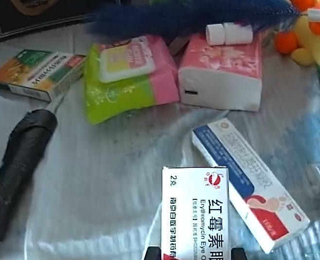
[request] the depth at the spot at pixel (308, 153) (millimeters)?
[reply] 284 millimeters
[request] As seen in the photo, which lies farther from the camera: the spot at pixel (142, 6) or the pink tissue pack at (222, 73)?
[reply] The spot at pixel (142, 6)
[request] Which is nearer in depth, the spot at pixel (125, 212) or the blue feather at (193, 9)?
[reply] The spot at pixel (125, 212)
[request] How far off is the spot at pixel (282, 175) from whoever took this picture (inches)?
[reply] 10.5 inches
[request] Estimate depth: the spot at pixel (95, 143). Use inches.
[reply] 12.5 inches
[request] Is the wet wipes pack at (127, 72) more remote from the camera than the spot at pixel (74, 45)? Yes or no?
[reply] No
